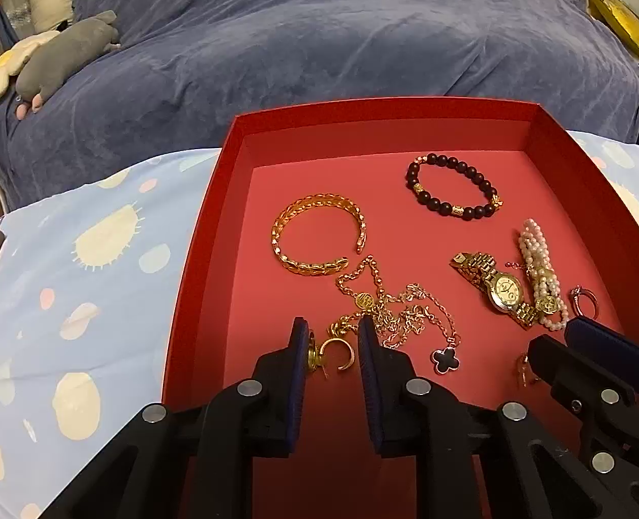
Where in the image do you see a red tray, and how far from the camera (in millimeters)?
(211, 233), 155 millimeters

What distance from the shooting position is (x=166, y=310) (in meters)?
0.171

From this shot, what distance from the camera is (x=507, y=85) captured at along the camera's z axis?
55.2 centimetres

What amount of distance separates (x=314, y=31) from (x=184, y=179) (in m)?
0.505

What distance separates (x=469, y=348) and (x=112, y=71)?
2.937 feet

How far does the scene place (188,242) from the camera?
0.656 ft

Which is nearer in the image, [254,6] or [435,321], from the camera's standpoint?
[435,321]

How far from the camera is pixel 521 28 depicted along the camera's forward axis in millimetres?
521

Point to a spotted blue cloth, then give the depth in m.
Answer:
[77, 264], 0.200 m

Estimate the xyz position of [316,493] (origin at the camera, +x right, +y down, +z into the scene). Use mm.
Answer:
(-3, 102, 109)

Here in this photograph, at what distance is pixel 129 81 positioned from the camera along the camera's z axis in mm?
549

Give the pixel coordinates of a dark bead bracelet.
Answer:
(452, 185)

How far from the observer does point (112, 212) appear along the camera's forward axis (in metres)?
0.226

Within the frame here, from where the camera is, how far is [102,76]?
56.1 cm

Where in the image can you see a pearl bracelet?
(539,264)

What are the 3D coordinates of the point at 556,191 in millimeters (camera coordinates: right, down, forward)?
(179, -50, 185)

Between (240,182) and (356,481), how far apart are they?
187 millimetres

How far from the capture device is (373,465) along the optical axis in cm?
11.5

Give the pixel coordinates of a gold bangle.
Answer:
(317, 233)

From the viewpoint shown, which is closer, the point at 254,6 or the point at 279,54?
the point at 279,54

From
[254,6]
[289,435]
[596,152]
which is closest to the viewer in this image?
[289,435]

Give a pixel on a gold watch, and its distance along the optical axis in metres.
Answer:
(500, 287), 0.147 metres

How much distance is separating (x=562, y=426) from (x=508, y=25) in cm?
88.2
